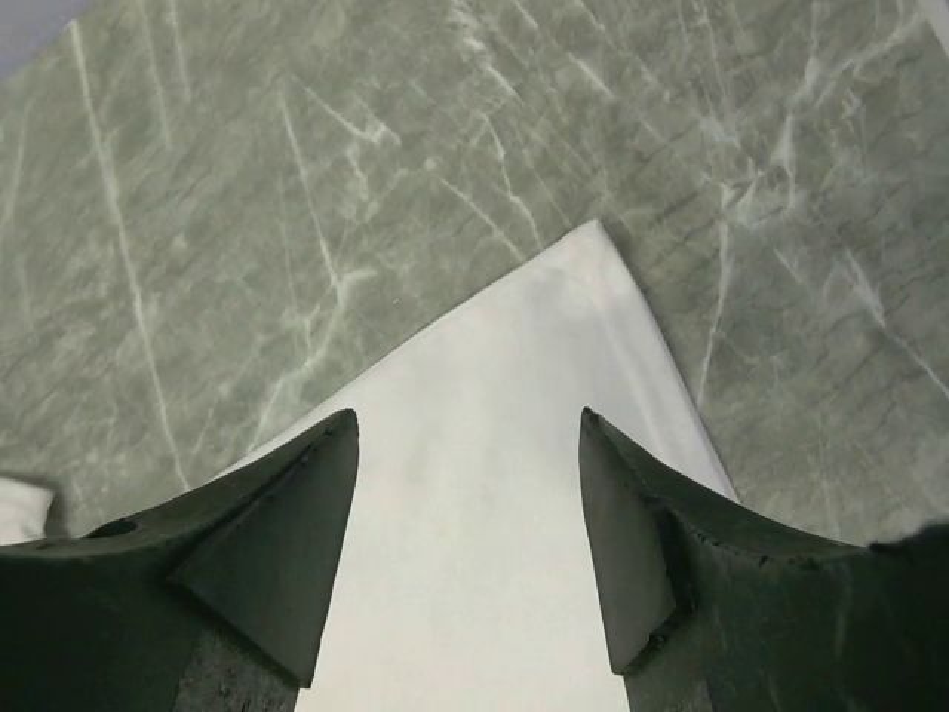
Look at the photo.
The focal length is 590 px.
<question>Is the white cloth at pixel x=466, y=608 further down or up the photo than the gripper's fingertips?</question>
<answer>The white cloth at pixel x=466, y=608 is further down in the photo.</answer>
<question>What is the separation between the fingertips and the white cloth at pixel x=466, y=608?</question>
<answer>I estimate 16.5 cm.</answer>
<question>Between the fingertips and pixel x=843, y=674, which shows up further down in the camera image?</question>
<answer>In the camera image, pixel x=843, y=674 appears further down.</answer>
